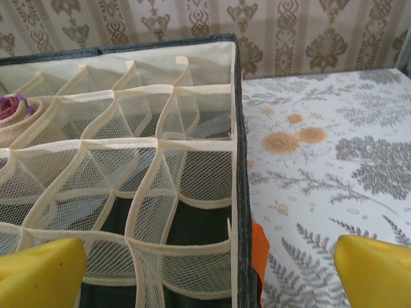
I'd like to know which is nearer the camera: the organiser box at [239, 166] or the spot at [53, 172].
organiser box at [239, 166]

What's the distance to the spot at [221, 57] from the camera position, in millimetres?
294

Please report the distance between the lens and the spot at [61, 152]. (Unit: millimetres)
202

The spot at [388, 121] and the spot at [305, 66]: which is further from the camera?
spot at [305, 66]

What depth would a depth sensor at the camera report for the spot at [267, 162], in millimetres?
272

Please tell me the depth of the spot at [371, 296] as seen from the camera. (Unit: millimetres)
75

